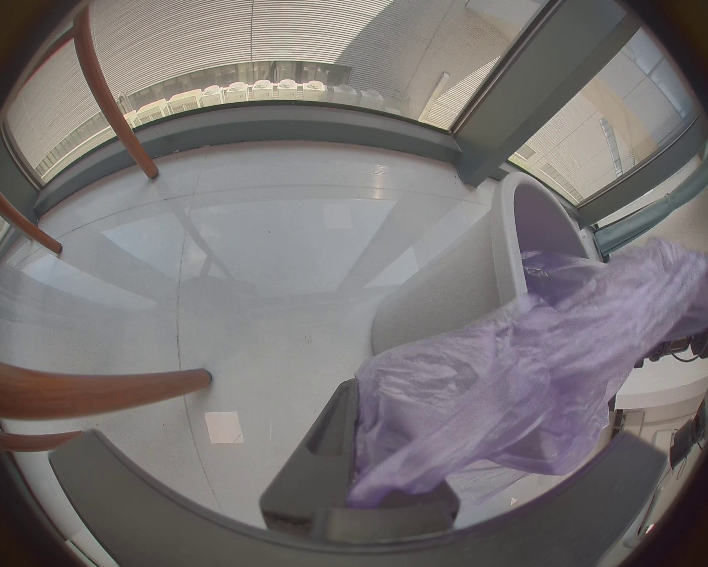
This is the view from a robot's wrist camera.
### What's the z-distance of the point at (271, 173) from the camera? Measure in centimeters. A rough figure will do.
Roughly 31 cm.

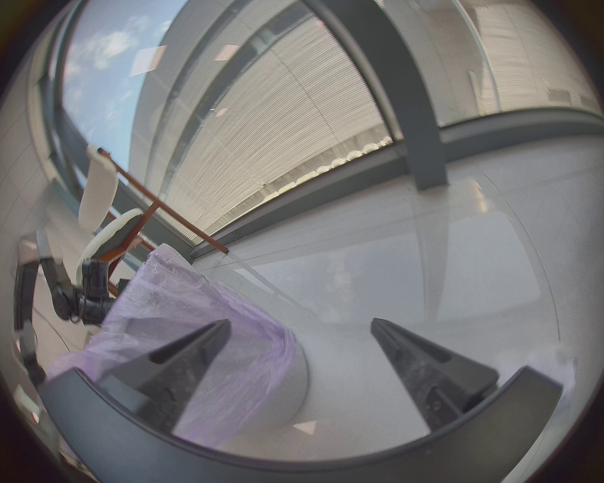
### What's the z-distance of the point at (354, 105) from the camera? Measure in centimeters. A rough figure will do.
Roughly 28 cm.

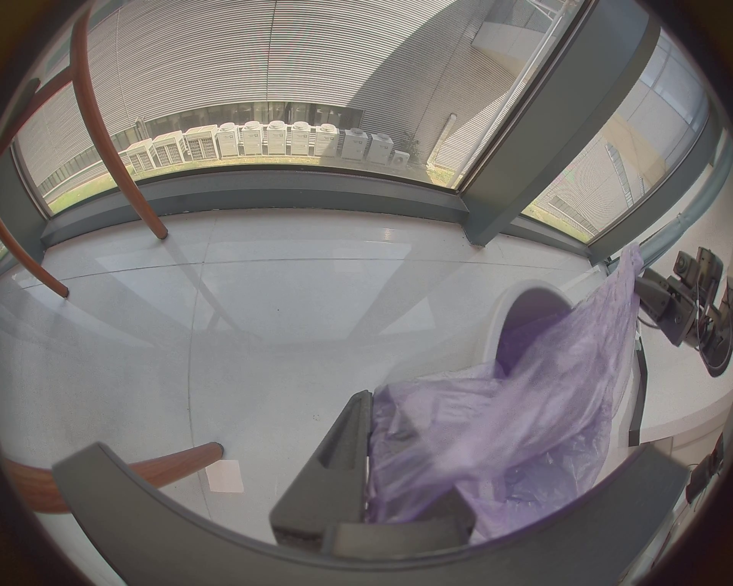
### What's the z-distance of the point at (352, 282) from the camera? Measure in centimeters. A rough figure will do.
Roughly 36 cm.

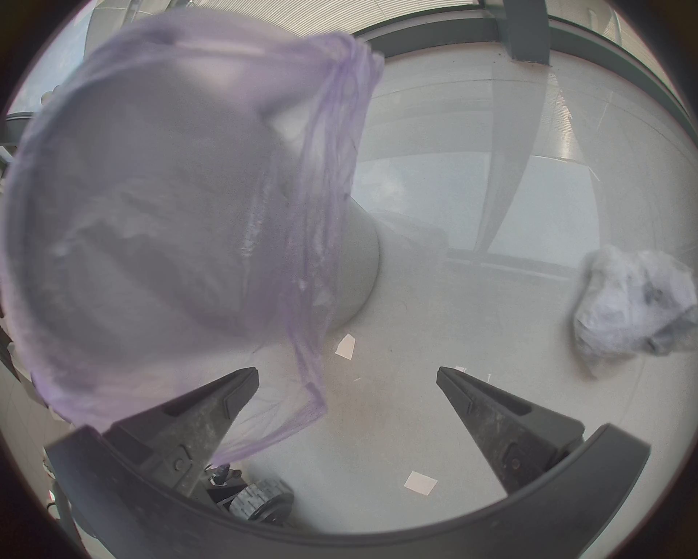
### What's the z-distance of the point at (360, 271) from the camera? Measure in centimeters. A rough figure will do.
Roughly 19 cm.

